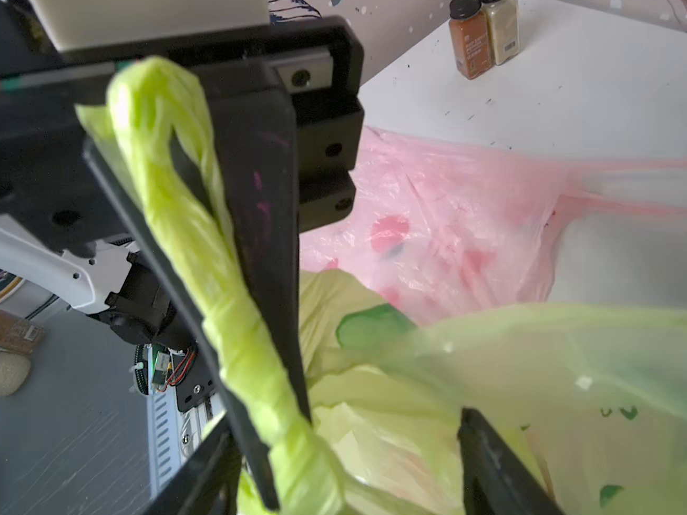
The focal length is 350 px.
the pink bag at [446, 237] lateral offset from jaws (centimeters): 11.7 to the right
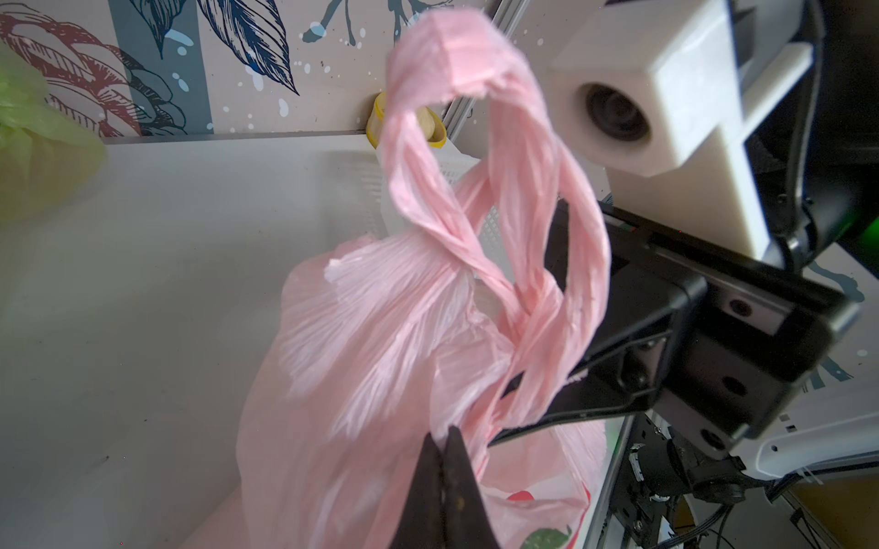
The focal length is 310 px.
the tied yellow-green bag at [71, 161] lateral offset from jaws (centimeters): 29.0 to the left
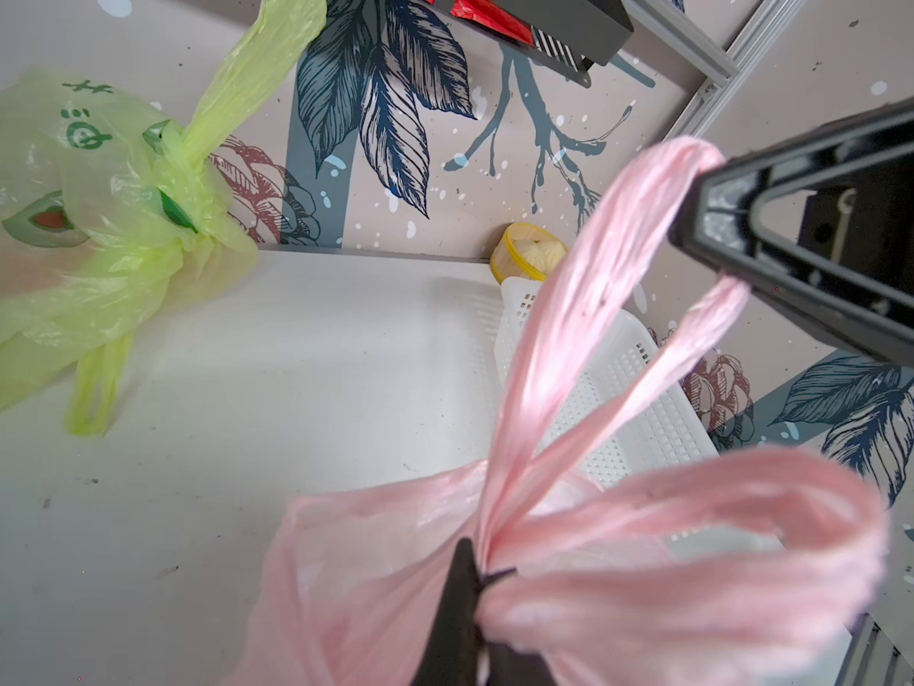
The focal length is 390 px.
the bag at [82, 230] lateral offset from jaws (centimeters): 23.8 to the left
